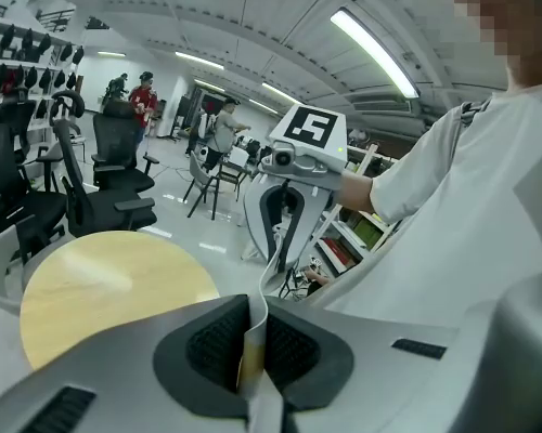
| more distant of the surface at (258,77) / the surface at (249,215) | the surface at (258,77) |
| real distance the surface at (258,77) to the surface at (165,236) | 15 feet |
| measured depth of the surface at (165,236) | 5 feet |
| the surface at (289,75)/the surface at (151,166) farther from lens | the surface at (289,75) |
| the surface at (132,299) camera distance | 1 foot |
